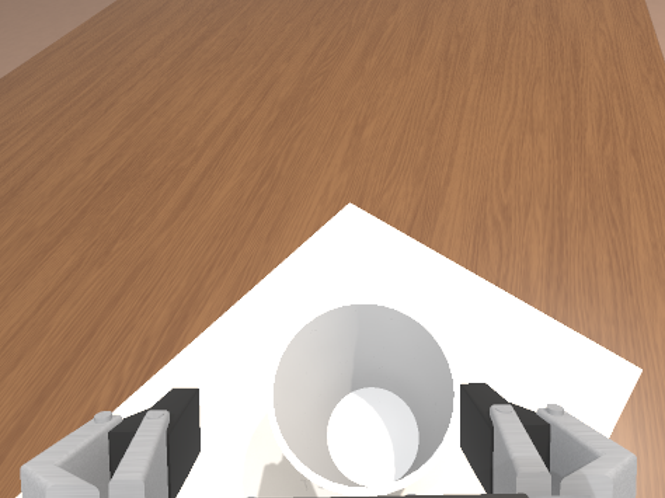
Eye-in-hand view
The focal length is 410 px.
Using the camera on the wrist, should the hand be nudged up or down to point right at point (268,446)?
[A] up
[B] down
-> [B] down
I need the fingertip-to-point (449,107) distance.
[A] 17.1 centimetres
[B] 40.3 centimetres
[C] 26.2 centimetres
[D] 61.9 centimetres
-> [B] 40.3 centimetres
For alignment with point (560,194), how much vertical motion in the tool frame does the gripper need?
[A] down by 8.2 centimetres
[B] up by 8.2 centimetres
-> [B] up by 8.2 centimetres
